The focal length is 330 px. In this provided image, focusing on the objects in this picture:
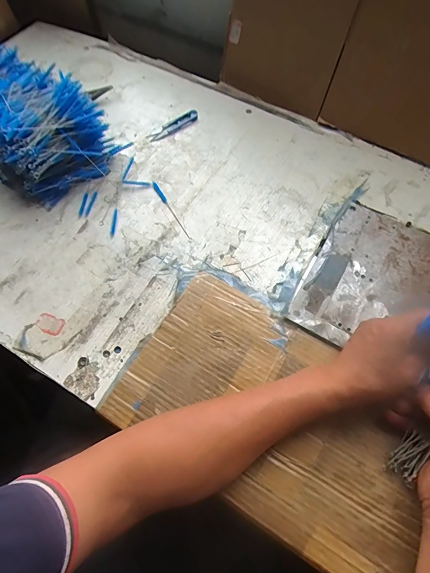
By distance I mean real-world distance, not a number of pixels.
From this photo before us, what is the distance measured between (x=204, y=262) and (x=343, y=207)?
0.770ft

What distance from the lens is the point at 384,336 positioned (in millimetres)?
345

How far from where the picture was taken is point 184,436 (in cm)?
31.5

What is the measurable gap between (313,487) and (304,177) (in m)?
0.45

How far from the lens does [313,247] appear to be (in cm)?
49.8

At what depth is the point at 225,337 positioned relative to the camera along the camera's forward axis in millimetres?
430

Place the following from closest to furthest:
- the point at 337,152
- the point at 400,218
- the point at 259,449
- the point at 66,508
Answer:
the point at 66,508 < the point at 259,449 < the point at 400,218 < the point at 337,152

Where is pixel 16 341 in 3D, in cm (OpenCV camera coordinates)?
(-25.5, 7.0, 42.9)

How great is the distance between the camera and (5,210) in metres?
0.52

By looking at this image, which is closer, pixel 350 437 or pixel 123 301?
pixel 350 437

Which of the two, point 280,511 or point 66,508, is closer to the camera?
point 66,508

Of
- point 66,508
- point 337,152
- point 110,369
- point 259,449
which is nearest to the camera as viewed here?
point 66,508

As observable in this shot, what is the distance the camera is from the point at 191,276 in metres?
0.47

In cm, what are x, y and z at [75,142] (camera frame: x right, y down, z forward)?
(-20.8, -21.6, 49.9)

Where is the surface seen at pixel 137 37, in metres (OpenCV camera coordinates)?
(-0.178, -0.570, 0.765)

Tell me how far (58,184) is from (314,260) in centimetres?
40.3

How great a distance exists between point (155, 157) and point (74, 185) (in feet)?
0.48

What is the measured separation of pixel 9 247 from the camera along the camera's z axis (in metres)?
0.49

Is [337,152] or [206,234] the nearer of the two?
[206,234]

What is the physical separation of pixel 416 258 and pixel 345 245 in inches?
3.94

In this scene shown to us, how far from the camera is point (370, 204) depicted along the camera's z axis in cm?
52.9

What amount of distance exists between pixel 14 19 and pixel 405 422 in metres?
1.10

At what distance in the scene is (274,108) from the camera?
637 mm
